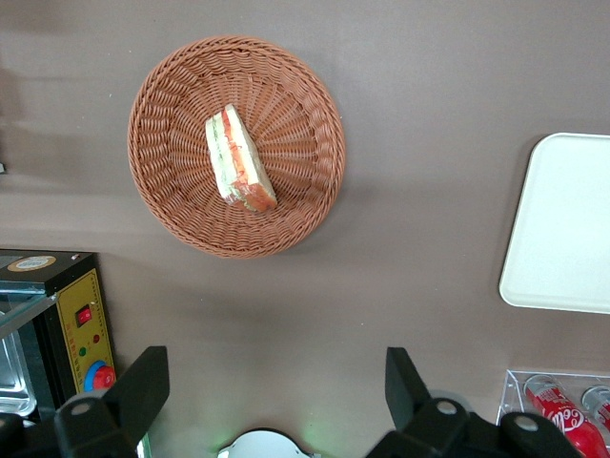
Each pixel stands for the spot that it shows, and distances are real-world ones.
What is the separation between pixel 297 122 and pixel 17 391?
622 millimetres

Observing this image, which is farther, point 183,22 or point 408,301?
point 408,301

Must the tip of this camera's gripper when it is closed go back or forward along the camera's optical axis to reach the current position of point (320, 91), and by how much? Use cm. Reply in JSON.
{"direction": "forward", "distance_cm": 30.2}

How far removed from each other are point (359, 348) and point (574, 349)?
35.2 centimetres

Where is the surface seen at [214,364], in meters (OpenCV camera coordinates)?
(-0.169, 0.238, 0.670)

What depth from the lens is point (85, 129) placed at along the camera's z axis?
55.3 centimetres

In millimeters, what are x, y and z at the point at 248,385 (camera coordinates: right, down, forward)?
(-109, 280, 679)

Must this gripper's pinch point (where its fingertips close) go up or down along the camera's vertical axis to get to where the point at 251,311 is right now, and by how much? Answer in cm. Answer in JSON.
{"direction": "down", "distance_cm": 7.9}

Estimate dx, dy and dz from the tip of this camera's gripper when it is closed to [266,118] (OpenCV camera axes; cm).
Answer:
(-4.6, -21.4, 35.5)

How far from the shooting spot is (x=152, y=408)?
13.4 centimetres

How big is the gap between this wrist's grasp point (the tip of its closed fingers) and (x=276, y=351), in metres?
0.51

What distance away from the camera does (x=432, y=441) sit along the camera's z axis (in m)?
0.09

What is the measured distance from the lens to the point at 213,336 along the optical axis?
651 millimetres

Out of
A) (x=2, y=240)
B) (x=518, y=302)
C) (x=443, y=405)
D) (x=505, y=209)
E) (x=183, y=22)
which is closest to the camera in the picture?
(x=443, y=405)

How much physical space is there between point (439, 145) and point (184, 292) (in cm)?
46.8

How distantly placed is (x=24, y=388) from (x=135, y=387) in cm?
65.1

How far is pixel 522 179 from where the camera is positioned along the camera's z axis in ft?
1.73

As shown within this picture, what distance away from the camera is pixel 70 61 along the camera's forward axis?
524mm

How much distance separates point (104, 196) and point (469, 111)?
56.1 centimetres

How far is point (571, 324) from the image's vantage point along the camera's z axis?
0.59m

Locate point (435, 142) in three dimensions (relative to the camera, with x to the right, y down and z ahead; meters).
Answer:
(0.180, -0.129, 0.521)

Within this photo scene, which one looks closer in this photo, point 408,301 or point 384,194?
point 384,194

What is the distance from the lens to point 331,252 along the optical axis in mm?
585

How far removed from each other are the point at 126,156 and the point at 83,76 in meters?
0.12

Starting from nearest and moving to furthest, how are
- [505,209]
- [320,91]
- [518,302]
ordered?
[320,91]
[505,209]
[518,302]

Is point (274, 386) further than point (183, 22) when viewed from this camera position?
Yes

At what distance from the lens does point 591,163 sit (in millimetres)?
512
